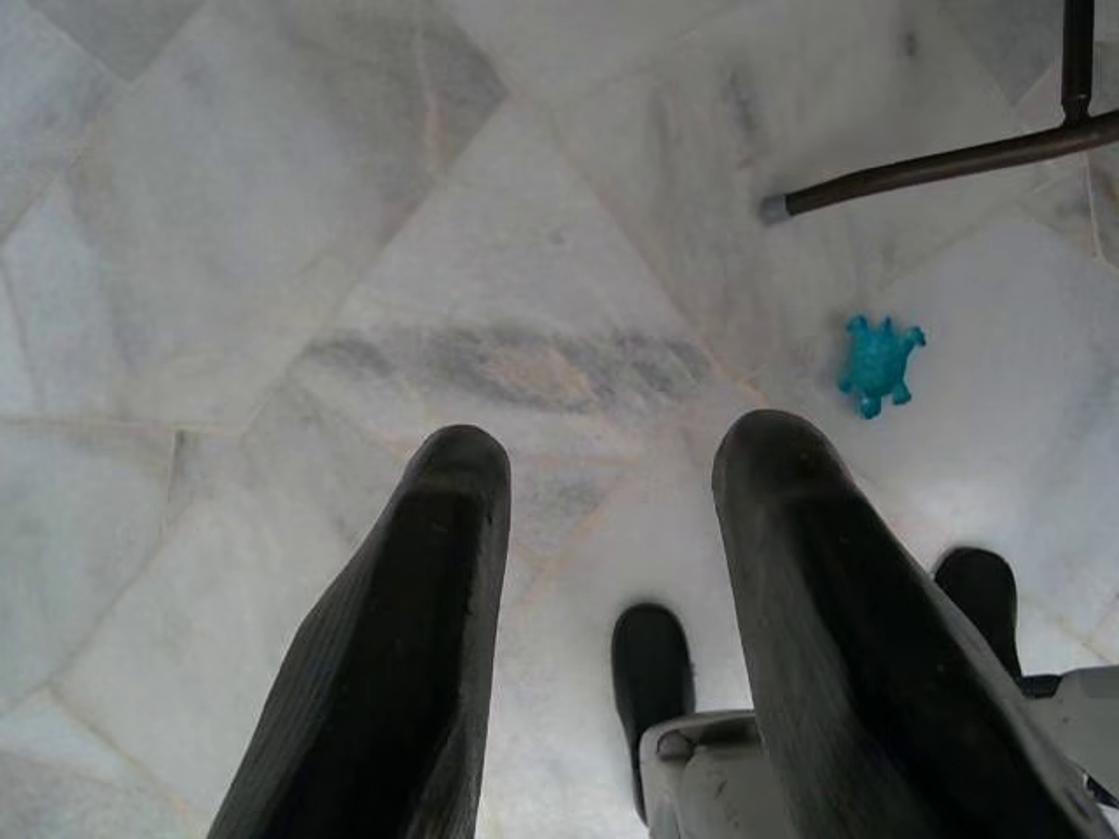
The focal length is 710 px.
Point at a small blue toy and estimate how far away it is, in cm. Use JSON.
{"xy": [880, 350], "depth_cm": 62.8}
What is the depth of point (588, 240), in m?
0.671
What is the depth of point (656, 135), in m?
0.675
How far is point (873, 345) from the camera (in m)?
0.629
